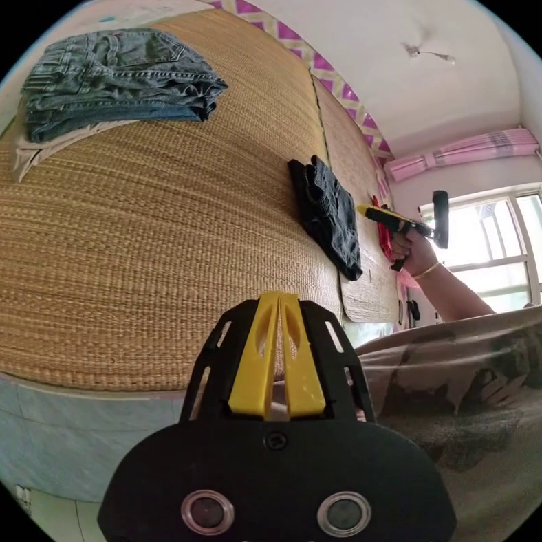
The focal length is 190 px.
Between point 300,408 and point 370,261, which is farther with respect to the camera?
point 370,261

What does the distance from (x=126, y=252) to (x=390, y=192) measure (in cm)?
272.5

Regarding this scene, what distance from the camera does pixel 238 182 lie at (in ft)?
1.411

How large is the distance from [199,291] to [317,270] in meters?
0.368

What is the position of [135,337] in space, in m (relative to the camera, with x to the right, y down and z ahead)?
(-0.203, 0.092, 0.236)

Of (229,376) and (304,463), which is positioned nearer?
(304,463)

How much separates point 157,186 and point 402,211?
258.2 centimetres

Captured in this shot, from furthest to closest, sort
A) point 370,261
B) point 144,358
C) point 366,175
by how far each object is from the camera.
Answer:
point 366,175 > point 370,261 > point 144,358

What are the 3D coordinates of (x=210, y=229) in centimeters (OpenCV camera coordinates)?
(-11.6, -8.1, 36.2)

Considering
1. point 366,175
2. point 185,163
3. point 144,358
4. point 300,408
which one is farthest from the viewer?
point 366,175

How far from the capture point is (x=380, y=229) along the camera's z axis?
119.5 centimetres

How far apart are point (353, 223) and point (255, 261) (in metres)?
0.589

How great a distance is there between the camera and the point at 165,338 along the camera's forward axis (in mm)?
266

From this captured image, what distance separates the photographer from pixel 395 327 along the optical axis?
1210mm

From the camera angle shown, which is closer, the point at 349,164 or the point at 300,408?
the point at 300,408

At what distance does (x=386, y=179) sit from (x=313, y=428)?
2.893 metres

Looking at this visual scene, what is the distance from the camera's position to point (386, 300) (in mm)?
1094

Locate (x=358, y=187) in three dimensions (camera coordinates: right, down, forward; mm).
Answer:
(551, -548, 1114)

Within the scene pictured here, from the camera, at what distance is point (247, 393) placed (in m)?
0.062

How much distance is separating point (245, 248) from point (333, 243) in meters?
0.342

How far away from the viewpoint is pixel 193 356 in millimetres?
286

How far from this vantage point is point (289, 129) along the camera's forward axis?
646 mm

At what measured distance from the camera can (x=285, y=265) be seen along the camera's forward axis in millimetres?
482
